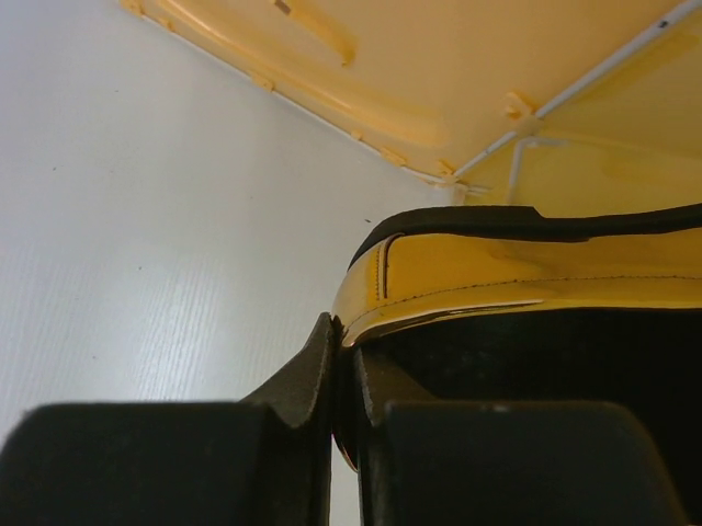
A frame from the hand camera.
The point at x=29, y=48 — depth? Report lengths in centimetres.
36.5 cm

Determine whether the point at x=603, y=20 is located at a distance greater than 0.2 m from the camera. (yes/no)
No

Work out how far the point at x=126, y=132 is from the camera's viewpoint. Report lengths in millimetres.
367 mm

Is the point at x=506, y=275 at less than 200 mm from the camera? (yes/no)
Yes

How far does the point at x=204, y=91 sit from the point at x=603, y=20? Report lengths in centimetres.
32.5 cm

